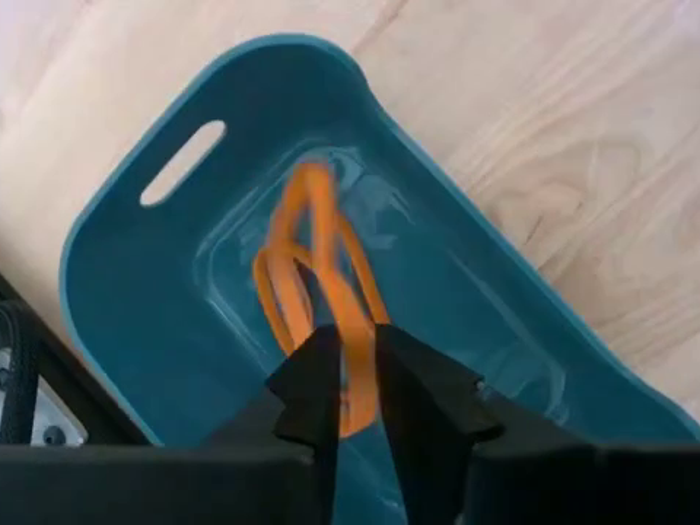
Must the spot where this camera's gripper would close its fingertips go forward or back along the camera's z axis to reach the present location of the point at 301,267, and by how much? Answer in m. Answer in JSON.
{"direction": "forward", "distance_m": 0.051}

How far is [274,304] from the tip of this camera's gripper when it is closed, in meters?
0.063

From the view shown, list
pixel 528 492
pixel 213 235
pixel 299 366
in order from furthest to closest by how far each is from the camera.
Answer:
pixel 213 235, pixel 299 366, pixel 528 492

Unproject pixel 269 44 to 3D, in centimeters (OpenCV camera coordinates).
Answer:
(-1.9, -5.0, 10.6)

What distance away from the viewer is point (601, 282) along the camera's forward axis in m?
0.159

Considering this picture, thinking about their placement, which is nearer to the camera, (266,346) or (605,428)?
(605,428)

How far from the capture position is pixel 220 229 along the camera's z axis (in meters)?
0.167

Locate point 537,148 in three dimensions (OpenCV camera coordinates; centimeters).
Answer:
(6.0, -3.7, 15.7)

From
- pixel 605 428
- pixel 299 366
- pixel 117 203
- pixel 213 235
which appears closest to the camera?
pixel 299 366

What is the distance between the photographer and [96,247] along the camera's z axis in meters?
0.125

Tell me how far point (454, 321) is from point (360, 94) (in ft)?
0.275

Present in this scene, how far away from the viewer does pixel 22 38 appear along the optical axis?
0.583 feet

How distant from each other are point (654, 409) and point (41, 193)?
0.220 m

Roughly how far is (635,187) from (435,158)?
6.2 cm

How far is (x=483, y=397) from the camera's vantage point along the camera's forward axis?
2.81 inches

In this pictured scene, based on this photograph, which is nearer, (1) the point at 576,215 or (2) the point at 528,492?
(2) the point at 528,492

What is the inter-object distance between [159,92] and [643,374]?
0.194m

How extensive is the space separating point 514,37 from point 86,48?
0.511ft

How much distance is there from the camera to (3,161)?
18.4cm

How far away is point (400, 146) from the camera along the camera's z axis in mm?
131

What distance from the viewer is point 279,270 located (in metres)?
0.153

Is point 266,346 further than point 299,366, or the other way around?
point 266,346

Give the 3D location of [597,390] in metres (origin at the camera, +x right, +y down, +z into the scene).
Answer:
(0.074, 0.038, 0.148)

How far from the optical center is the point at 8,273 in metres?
0.189

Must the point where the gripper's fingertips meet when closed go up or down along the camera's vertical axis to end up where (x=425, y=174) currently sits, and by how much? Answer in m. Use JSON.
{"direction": "up", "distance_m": 0.044}

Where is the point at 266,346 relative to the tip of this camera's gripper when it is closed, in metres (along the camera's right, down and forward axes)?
(-0.031, 0.011, 0.061)

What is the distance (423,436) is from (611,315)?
11.2 centimetres
